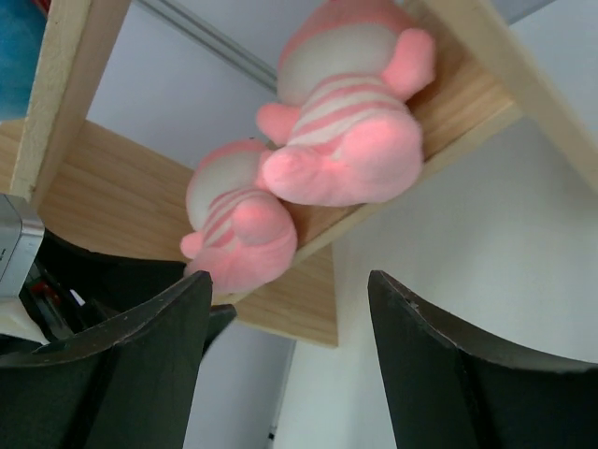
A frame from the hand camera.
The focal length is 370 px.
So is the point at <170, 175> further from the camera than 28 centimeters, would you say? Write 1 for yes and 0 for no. 1
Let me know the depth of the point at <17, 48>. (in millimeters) Approximately 212 millimeters
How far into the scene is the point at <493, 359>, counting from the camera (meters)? Approximately 0.064 meters
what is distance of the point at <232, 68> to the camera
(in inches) Approximately 28.6 inches
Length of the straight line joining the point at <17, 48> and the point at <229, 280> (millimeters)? Approximately 209 millimeters
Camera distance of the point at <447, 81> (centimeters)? Approximately 25.1 centimeters
